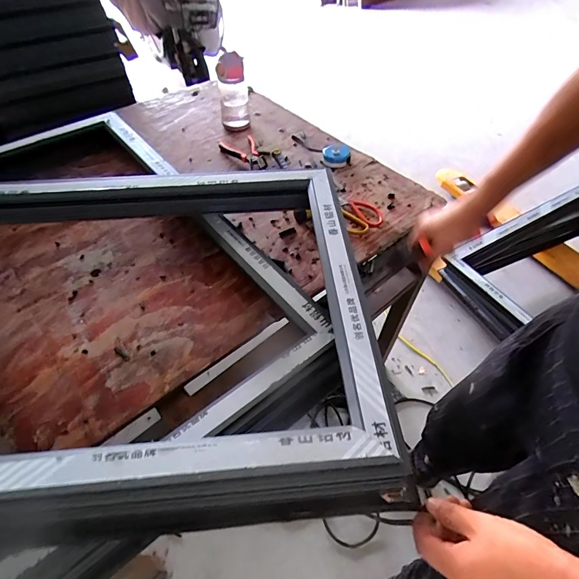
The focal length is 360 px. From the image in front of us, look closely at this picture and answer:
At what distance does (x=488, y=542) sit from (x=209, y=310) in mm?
483

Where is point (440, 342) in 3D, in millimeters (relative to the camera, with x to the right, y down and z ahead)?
(616, 217, 1462)

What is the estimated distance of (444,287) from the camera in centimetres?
152.9

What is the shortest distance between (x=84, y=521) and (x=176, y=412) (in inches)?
7.75

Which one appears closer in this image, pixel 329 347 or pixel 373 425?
pixel 373 425

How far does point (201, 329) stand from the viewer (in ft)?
1.983

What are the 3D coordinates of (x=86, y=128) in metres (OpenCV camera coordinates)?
(-0.488, -0.387, 0.859)

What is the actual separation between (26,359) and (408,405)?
1138 millimetres

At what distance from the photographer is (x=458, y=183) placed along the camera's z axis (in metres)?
2.033

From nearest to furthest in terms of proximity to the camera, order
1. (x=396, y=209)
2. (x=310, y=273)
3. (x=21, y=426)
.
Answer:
(x=21, y=426) < (x=310, y=273) < (x=396, y=209)

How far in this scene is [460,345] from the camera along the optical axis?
1454 mm

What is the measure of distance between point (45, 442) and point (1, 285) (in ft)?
1.092

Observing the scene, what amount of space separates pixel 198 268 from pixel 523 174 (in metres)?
0.545

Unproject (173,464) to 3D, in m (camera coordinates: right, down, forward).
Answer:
(-0.108, 0.163, 0.333)

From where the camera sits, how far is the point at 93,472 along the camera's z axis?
329 mm

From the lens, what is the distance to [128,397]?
0.529 meters

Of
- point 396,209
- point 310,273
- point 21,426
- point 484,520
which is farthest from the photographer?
point 396,209

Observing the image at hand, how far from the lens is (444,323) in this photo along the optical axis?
1494 mm

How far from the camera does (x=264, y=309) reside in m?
0.638

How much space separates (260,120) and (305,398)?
2.828 ft

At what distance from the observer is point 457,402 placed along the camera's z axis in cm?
65.2

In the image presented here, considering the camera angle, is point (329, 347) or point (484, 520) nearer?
point (484, 520)

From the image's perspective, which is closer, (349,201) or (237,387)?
(237,387)
